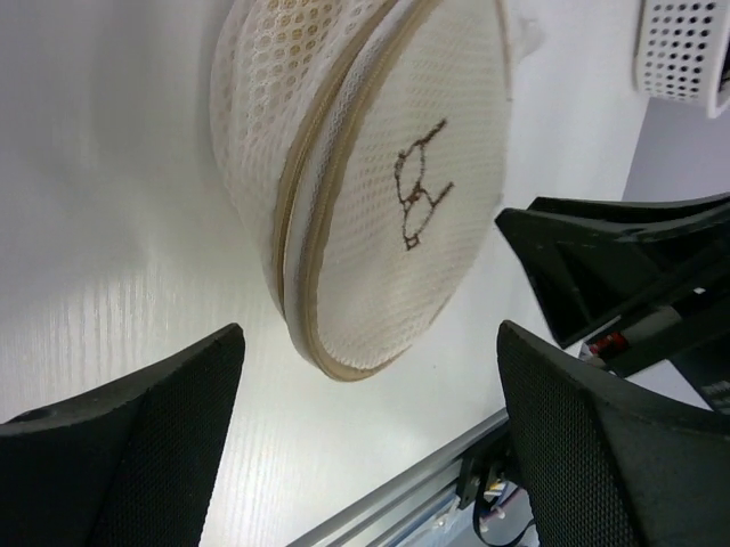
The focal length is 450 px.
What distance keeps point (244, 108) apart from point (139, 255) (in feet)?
0.246

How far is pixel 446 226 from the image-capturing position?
0.221 m

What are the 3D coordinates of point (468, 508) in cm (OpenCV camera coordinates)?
(10.8, 25.9, 49.3)

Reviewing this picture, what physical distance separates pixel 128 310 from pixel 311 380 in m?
0.115

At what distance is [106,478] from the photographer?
7.3 cm

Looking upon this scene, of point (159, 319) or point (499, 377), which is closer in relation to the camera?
point (159, 319)

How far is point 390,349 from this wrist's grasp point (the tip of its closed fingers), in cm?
5.7

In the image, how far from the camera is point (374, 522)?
356 millimetres

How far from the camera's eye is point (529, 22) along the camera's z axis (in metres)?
0.320

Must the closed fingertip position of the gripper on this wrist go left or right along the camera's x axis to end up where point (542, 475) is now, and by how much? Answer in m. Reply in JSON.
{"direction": "right", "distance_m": 0.044}

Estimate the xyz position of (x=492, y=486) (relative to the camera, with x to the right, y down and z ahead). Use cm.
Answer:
(13.6, 23.7, 50.0)

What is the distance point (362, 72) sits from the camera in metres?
0.113

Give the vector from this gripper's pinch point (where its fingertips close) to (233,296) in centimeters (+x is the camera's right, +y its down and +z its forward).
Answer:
(-6.1, -0.9, 5.3)

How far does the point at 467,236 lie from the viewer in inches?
9.29

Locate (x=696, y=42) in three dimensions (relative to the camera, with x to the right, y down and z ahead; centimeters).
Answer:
(32.8, -23.5, 44.7)

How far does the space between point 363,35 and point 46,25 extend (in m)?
0.095

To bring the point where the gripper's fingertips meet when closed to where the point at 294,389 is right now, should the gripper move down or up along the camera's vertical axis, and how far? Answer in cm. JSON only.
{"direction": "down", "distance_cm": 4.5}

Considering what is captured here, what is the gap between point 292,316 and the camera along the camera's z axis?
0.136 metres

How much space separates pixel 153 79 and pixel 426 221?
121mm

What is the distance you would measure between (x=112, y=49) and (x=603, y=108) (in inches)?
19.32

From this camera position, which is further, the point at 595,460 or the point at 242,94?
the point at 242,94

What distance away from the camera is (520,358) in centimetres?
12.4

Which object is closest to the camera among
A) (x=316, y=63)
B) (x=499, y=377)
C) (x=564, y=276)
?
(x=316, y=63)

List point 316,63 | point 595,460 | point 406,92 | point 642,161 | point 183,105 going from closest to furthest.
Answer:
point 595,460 → point 316,63 → point 406,92 → point 183,105 → point 642,161

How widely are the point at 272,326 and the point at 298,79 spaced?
13.1cm

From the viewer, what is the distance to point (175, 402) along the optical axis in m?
0.098

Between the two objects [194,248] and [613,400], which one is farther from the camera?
[194,248]
